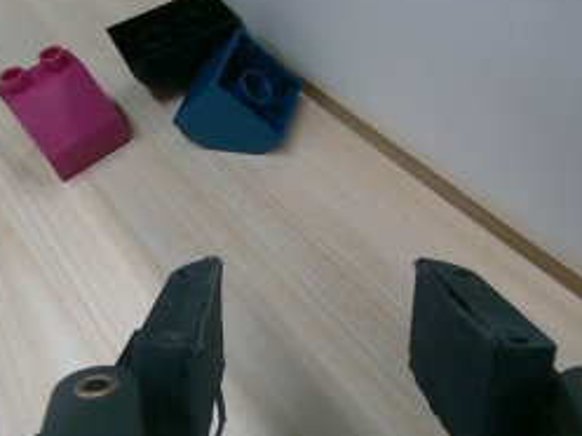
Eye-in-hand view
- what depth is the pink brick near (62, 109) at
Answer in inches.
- Approx. 7.4 inches
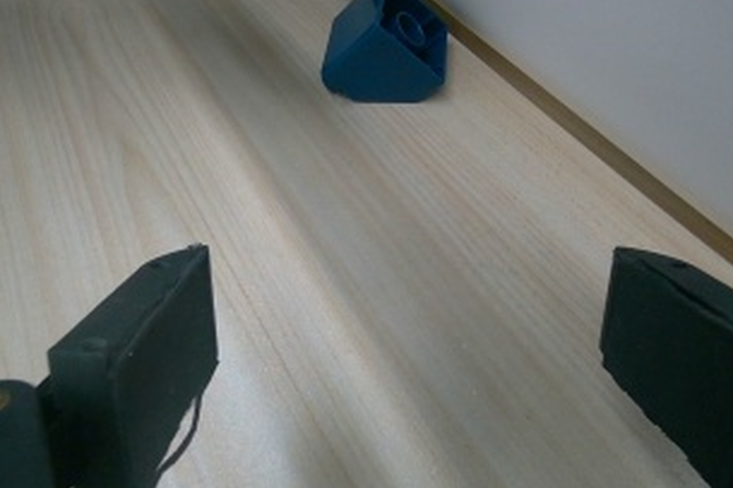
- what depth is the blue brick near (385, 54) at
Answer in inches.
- Approx. 6.8 inches
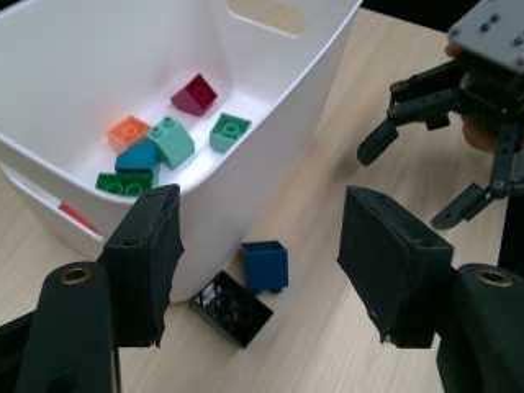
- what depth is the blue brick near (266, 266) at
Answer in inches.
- Approx. 10.3 inches
